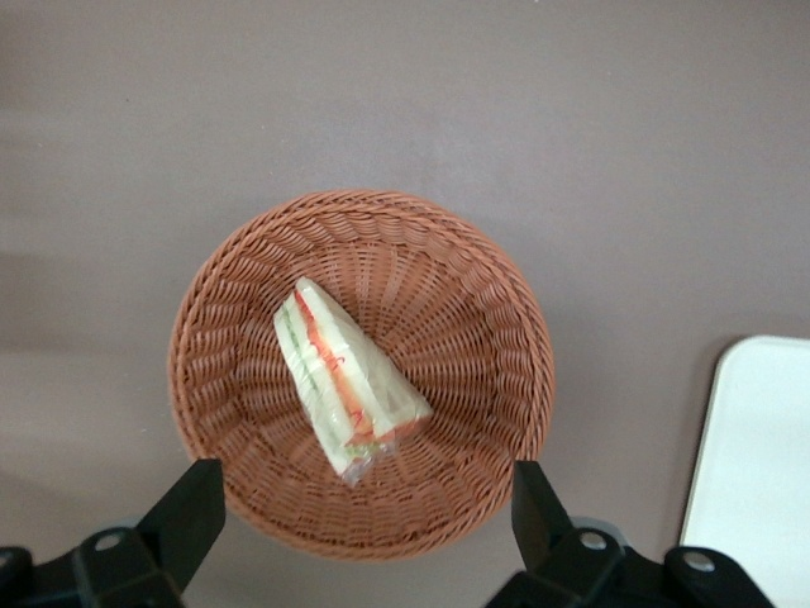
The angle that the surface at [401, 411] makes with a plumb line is 8 deg.
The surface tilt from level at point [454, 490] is 57 deg.
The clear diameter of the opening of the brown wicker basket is 27.5 centimetres.
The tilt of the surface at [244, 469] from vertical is 33 deg.
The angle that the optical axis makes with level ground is 81 deg.
